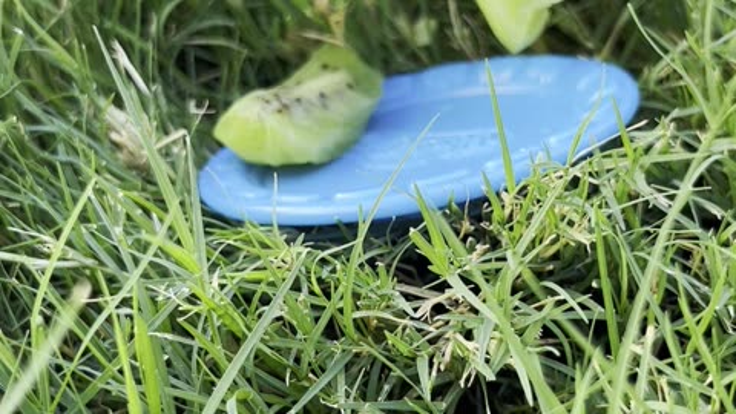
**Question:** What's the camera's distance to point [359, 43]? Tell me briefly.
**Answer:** About 58.8 cm from the camera.

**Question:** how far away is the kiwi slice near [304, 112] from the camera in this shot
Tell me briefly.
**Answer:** Roughly 53.5 cm from the viewpoint.

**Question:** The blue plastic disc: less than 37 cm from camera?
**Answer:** no

